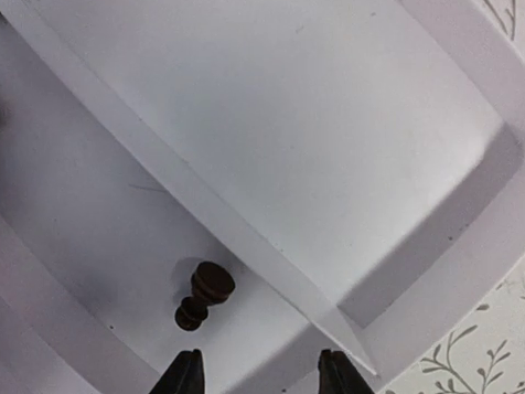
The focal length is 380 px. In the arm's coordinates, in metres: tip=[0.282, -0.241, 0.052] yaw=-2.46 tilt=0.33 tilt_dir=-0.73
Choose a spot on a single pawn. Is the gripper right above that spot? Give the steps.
Single pawn: pixel (203, 296)
Spot straight below the gripper: (268, 297)
Offset right in the picture ≈ -0.024 m
Offset up in the picture ≈ 0.004 m
Picture right, in the arm's axes = (cos(yaw), sin(yaw)) = (cos(-2.46), sin(-2.46)) = (-0.777, -0.630)
Picture up, in the arm's axes = (-sin(yaw), cos(yaw)) = (0.630, -0.777)
Move = offset right * picture right + offset up * picture up = -0.024 * (-0.777, -0.630) + 0.004 * (0.630, -0.777) = (0.021, 0.012) m
New position = tip + move = (0.282, -0.241) + (0.021, 0.012) = (0.303, -0.229) m
Length of the move = sqrt(0.021^2 + 0.012^2) = 0.024 m
Lined up (within 0.02 m)? 0.024 >= 0.02, so no
